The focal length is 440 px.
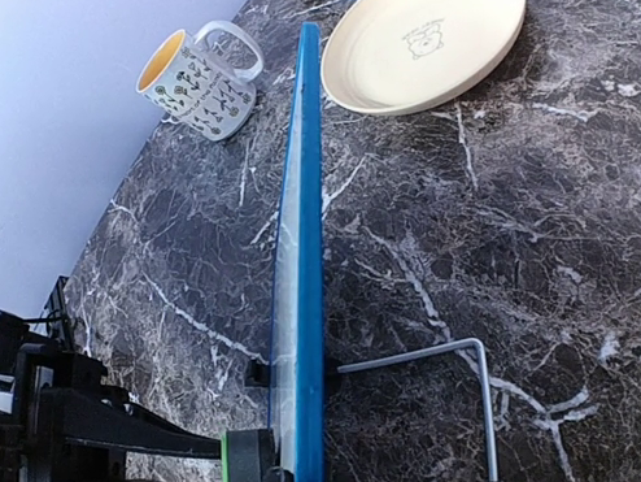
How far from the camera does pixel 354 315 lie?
0.299m

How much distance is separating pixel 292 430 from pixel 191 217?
0.433 meters

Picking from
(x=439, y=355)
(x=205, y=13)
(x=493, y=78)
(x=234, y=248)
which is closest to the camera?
(x=439, y=355)

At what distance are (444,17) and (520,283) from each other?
256mm

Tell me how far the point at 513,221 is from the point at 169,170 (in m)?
0.479

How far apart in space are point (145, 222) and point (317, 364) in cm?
54.1

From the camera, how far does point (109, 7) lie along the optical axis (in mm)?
620

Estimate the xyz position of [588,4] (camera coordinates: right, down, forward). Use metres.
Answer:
(0.209, -0.185, 0.270)

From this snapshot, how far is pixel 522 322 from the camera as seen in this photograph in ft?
0.738

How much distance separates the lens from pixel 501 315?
234 mm

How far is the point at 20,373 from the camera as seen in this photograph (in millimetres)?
160

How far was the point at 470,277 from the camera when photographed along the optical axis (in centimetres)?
25.7

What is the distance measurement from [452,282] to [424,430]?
9.0cm

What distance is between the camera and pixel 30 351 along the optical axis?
166mm

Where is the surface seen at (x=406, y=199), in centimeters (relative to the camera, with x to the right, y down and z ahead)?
(6.1, -3.0, 31.1)

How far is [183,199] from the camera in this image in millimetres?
527

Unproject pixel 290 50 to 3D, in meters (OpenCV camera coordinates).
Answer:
(-0.036, -0.236, 0.516)

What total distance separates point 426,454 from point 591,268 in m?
0.138

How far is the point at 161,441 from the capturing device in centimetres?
16.2

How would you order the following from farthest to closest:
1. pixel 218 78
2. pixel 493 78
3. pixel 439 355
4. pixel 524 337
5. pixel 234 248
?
pixel 218 78
pixel 234 248
pixel 493 78
pixel 439 355
pixel 524 337

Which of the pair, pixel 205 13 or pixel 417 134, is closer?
pixel 417 134

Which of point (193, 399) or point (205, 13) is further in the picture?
point (205, 13)

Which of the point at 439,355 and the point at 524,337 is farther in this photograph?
the point at 439,355
